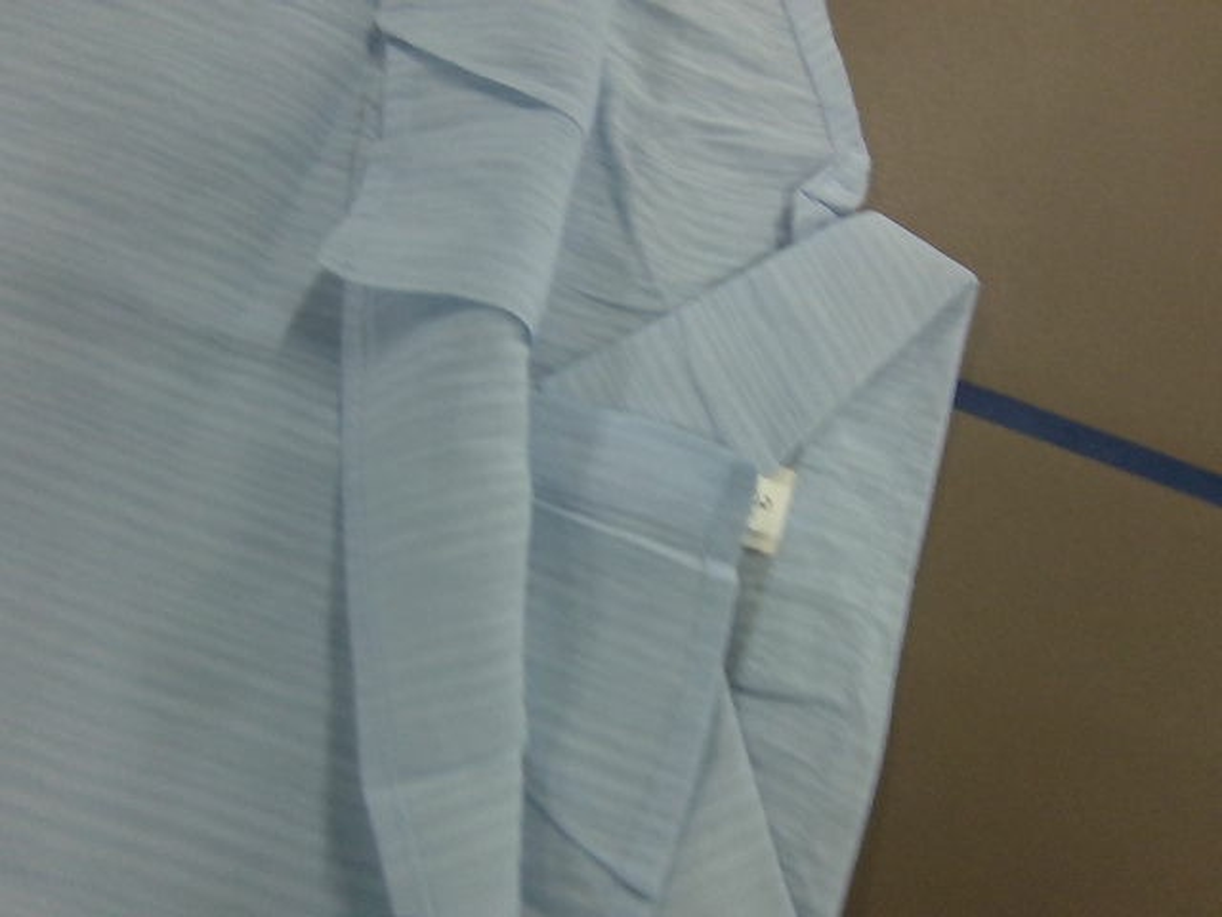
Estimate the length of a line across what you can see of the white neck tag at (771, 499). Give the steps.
Physical size ≈ 2.5 cm
Edges: (759, 553), (779, 468)
Size in the image = √((779 - 759)² + (553 - 468)²) = 87 px
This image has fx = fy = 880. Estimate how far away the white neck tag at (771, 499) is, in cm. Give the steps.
Depth = focal length × physical size / size in the image = 880 × 2.5 / 87 = 25.3 cm
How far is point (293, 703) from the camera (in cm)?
21.6
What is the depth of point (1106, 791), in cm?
24.3
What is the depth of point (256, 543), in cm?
22.4
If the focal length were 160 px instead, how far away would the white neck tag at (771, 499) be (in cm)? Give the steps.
Depth = focal length × physical size / size in the image = 160 × 2.5 / 87 = 4.6 cm
